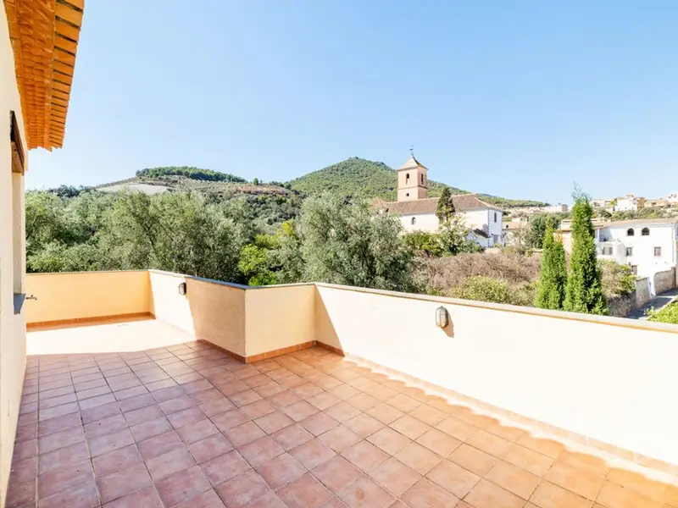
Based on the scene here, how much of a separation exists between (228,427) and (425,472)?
1.62 meters

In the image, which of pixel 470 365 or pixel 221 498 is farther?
pixel 470 365

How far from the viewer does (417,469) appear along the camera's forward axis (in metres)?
2.14

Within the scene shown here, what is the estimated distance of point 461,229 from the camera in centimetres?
2667

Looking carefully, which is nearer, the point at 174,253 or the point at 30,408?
the point at 30,408

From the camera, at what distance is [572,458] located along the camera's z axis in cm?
227

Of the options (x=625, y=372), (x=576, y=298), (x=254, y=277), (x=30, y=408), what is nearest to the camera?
(x=625, y=372)

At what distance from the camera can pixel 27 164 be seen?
162 inches

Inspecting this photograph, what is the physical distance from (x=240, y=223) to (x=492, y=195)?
62.9 metres

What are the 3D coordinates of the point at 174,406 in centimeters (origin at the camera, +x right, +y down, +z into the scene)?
(-159, 147, 302)

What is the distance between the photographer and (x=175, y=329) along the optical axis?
5.69 meters

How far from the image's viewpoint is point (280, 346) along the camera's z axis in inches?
173

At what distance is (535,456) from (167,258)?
12380 mm

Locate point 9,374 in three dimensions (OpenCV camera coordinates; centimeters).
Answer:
(-240, 88, 229)

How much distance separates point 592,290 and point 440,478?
12.3m

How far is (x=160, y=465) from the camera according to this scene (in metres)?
2.18

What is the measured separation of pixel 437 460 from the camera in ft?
7.38

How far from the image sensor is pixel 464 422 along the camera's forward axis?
2775 mm

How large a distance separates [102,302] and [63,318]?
2.16ft

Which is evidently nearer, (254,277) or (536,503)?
(536,503)

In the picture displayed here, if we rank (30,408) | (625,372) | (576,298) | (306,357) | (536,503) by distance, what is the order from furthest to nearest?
(576,298) → (306,357) → (30,408) → (625,372) → (536,503)

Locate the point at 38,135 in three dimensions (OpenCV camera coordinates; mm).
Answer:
(-3919, -1553, 4090)

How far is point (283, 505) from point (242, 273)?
42.1 feet
